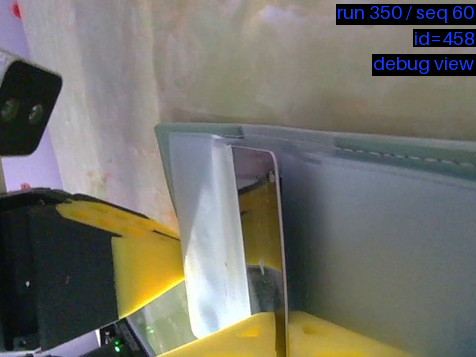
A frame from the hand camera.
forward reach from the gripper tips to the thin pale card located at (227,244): 3.0cm
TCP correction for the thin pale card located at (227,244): left by 1.8cm, up by 0.6cm
